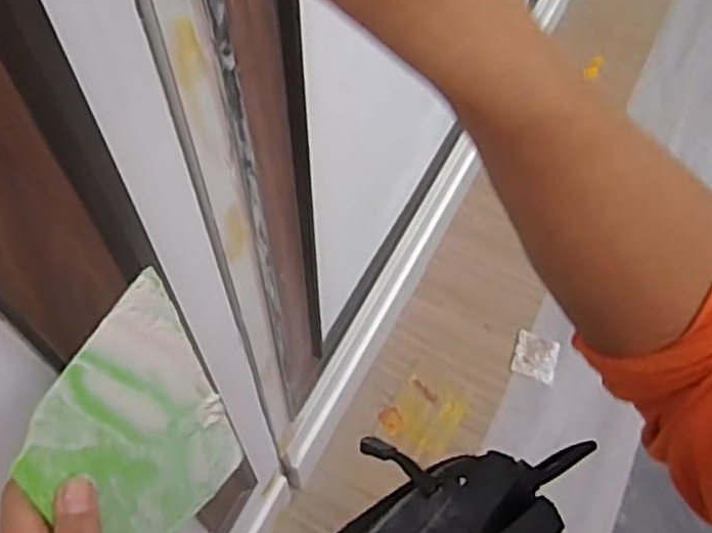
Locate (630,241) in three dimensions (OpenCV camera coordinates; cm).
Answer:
(11.4, -1.1, 28.6)

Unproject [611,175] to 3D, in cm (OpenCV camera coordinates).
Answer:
(10.3, -3.7, 27.4)

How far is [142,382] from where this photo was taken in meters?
0.423

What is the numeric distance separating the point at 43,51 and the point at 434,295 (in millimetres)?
1418

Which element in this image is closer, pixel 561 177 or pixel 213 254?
pixel 561 177

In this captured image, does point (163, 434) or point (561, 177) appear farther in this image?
point (163, 434)

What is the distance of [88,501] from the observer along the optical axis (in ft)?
1.233

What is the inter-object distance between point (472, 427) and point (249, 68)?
120.0 centimetres

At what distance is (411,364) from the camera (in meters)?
1.637

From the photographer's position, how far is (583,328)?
1.114 ft

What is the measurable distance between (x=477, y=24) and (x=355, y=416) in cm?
143.8

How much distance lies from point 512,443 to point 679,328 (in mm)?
1276

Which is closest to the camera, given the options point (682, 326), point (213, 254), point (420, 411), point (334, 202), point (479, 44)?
point (479, 44)

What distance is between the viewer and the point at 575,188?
10.77 inches

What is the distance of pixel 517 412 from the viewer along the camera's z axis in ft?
4.997

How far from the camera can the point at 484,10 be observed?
0.756 ft

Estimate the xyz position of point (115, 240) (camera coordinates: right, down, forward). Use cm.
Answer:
(-15.5, -1.7, 43.8)

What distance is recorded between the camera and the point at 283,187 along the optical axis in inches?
26.77

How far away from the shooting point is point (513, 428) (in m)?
1.524

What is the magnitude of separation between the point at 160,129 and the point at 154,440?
196 millimetres

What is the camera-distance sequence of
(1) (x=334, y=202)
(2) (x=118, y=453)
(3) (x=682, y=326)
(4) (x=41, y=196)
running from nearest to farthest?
(3) (x=682, y=326), (4) (x=41, y=196), (2) (x=118, y=453), (1) (x=334, y=202)

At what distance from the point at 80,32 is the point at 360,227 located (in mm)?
831

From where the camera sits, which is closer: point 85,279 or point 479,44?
point 479,44
